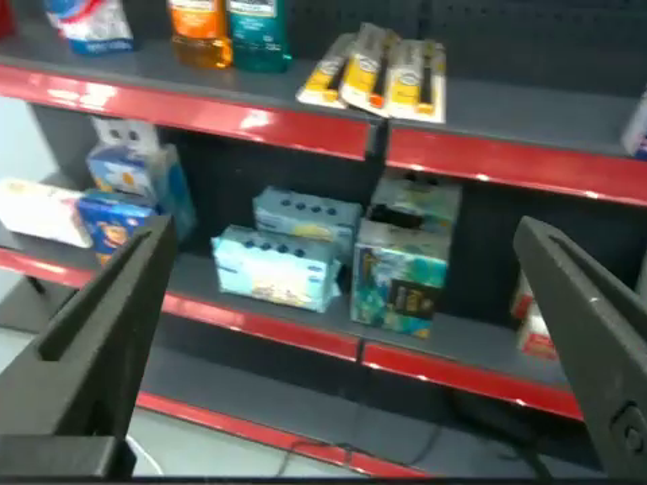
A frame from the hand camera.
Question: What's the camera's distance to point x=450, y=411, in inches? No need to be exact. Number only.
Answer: 40

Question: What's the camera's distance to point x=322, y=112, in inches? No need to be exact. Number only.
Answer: 19

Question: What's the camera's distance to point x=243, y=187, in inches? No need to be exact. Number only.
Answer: 37

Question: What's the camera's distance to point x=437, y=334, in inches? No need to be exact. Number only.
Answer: 29

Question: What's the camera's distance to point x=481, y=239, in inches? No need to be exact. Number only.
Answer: 33

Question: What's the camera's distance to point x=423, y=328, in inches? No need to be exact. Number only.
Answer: 28

